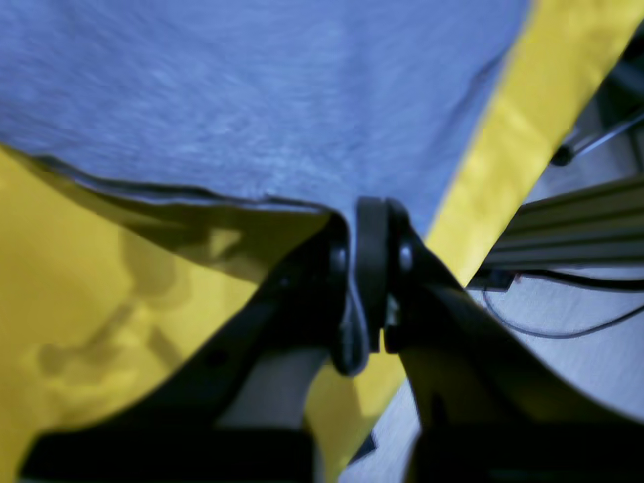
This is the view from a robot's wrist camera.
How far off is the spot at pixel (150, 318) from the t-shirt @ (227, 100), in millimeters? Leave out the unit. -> 131
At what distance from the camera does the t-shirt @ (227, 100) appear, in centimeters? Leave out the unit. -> 21.7
